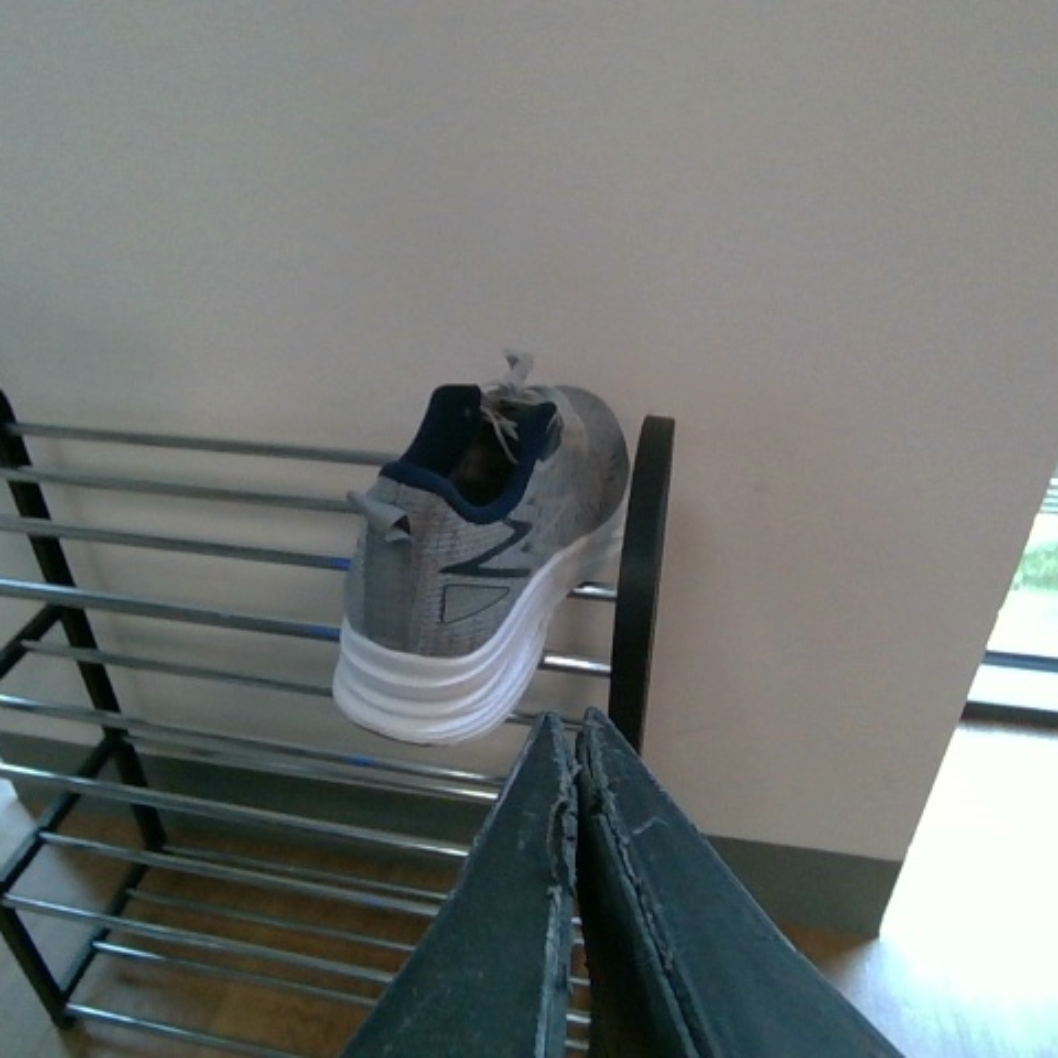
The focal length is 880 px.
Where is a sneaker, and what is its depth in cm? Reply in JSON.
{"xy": [492, 516], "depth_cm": 33.8}
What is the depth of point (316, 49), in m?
0.474
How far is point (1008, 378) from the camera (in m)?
0.510
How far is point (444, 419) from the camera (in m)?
0.384
